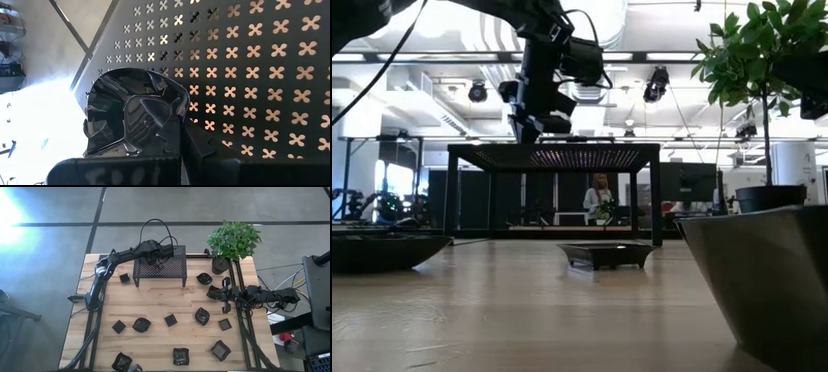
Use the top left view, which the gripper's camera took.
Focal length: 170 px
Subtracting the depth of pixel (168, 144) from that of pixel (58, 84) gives 2085 millimeters.
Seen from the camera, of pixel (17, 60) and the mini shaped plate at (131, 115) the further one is pixel (17, 60).
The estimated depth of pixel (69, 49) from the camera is 1915 millimeters.
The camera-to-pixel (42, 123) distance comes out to 2567 millimeters.
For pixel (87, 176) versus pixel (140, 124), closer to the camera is pixel (87, 176).
